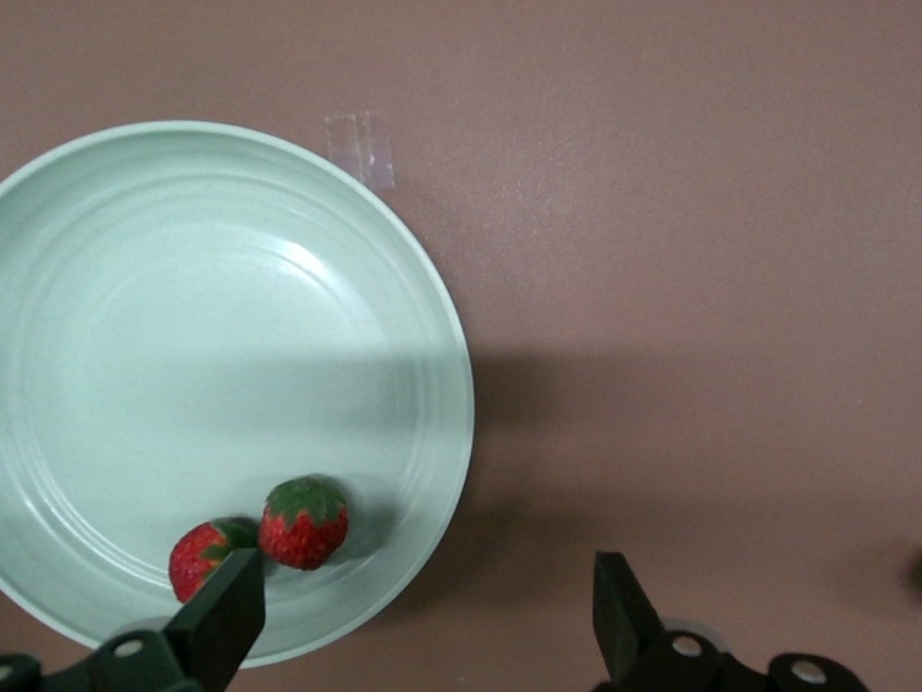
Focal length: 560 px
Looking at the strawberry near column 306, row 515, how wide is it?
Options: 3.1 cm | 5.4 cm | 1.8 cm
3.1 cm
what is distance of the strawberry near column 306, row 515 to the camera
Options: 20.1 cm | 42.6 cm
20.1 cm
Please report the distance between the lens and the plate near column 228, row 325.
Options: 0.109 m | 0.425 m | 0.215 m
0.215 m
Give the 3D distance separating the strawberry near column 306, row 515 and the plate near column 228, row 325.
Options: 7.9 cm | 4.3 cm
7.9 cm
